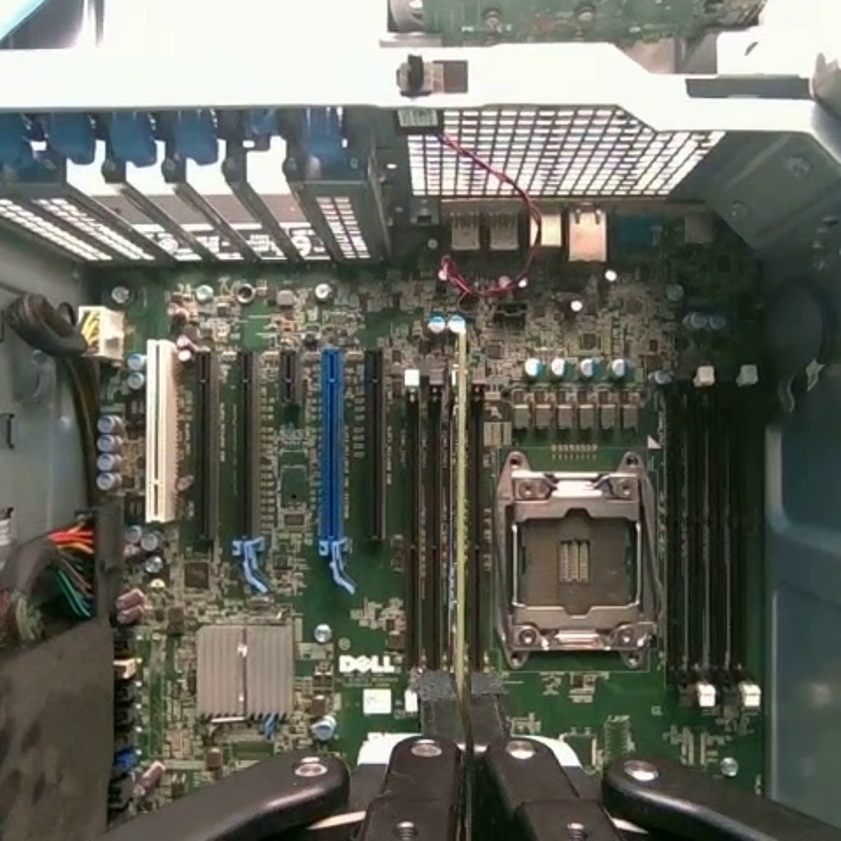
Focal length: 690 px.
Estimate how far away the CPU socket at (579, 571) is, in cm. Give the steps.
True size ≈ 8.4 cm
Edges: (579, 473), (579, 650)
Size in the image = 650 - 473 = 177 px
Distance from the camera = focal length * true size / size in the image = 690 * 8.4 / 177 = 32.7 cm
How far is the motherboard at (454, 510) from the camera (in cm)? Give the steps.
True size ≈ 30.6 cm
Edges: (128, 520), (760, 502)
Size in the image = sqrt((760 - 128)^2 + (520 - 502)^2) = 632 px
Distance from the camera = focal length * true size / size in the image = 690 * 30.6 / 632 = 33.4 cm
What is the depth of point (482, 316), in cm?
33.6
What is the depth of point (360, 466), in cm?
33.5
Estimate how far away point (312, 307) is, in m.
0.338
